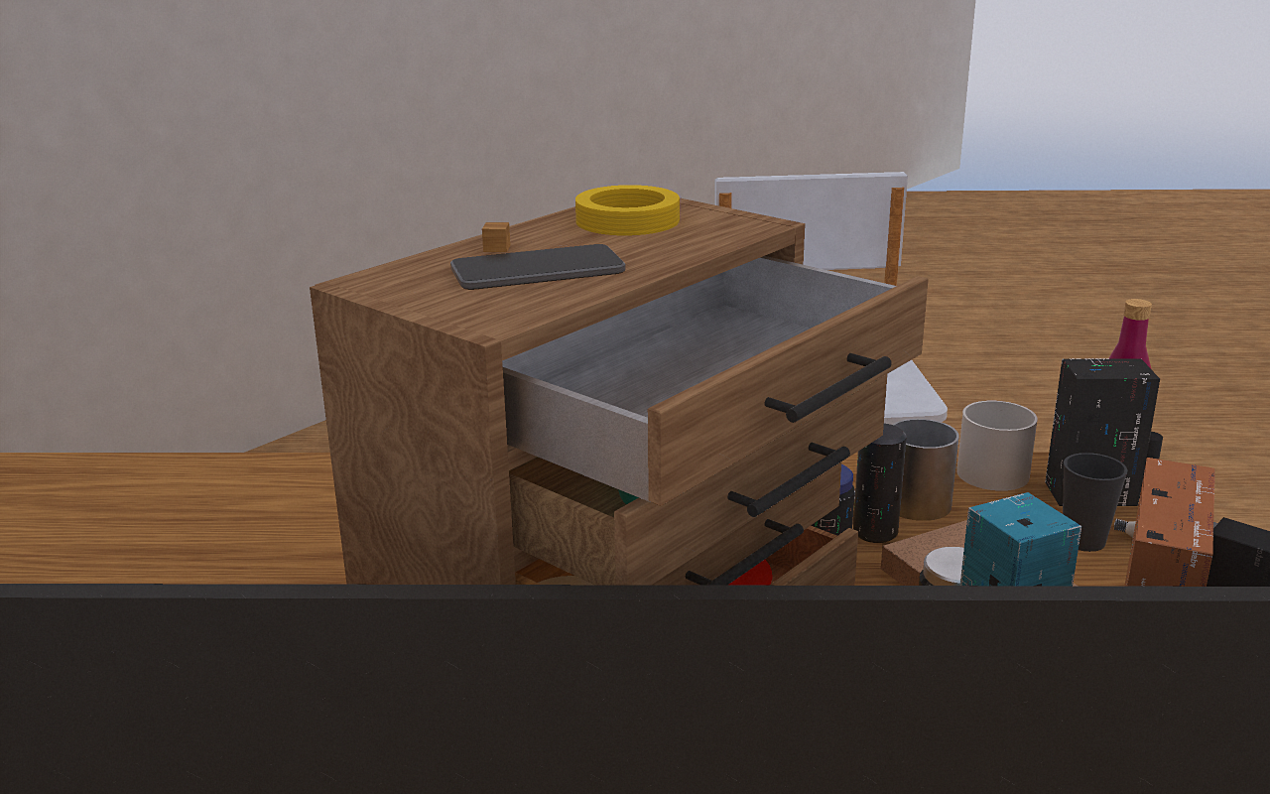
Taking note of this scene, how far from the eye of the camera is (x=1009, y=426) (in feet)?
5.273

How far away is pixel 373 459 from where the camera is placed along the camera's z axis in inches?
42.98

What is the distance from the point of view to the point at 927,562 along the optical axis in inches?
47.42

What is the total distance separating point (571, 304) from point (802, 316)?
30.2 cm

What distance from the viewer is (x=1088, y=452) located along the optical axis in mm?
1487

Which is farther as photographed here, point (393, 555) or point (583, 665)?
point (393, 555)

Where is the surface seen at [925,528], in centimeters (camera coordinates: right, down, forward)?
(34.7, 15.7, 147.2)

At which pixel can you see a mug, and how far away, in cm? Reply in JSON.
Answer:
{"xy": [928, 468], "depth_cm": 146.0}

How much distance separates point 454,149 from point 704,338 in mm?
2648

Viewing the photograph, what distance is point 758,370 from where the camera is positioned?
37.55 inches

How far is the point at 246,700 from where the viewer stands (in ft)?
3.204

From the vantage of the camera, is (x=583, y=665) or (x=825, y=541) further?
(x=825, y=541)

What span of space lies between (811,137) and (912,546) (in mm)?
4015

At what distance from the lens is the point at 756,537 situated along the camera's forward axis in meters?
1.176

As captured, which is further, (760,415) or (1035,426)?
(1035,426)

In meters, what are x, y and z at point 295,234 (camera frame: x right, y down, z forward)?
(-0.921, -0.439, 3.335)

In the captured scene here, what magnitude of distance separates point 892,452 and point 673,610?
536 millimetres

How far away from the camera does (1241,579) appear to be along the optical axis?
42.91 inches
